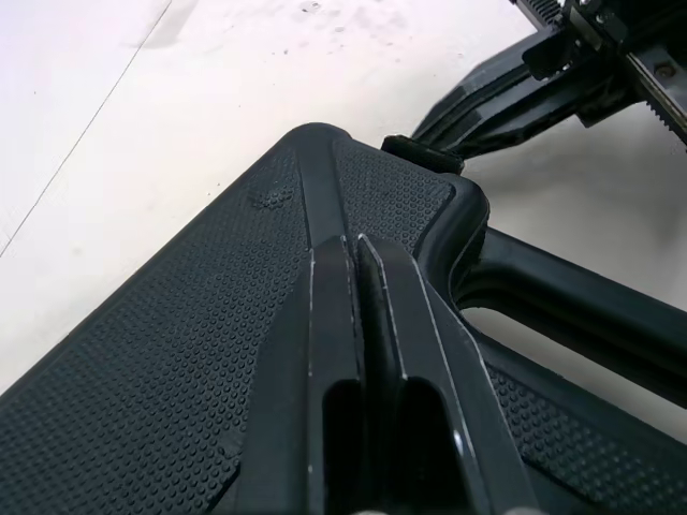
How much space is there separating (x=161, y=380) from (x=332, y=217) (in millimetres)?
56

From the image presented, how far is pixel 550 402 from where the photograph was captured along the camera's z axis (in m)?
0.078

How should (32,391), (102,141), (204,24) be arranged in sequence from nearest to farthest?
(32,391) < (102,141) < (204,24)

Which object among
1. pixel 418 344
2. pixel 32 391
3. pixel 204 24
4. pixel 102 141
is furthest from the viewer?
pixel 204 24

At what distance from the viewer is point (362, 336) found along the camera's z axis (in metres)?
0.063

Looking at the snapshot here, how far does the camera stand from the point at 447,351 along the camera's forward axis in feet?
0.201

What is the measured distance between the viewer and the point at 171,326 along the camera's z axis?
99mm

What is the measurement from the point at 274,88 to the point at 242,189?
15.5 cm

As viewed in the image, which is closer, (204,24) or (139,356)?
(139,356)

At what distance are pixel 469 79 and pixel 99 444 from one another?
165mm

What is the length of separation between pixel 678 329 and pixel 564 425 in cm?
4.5

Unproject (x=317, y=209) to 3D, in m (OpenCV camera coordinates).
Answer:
(-0.007, -0.012, 0.114)

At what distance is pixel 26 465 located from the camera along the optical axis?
0.084 meters

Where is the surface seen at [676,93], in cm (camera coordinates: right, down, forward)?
(10.3, -5.0, 12.9)

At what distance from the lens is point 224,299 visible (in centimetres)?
10.2

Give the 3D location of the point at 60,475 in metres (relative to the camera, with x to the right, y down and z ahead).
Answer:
(-0.055, 0.043, 0.081)

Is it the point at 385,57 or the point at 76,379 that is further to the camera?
the point at 385,57

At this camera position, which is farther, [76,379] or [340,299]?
[76,379]

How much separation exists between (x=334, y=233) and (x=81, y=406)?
2.71 inches

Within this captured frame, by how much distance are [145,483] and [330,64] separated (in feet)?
0.813

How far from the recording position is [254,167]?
0.427 feet

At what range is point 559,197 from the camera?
16.7cm

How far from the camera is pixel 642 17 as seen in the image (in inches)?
5.16
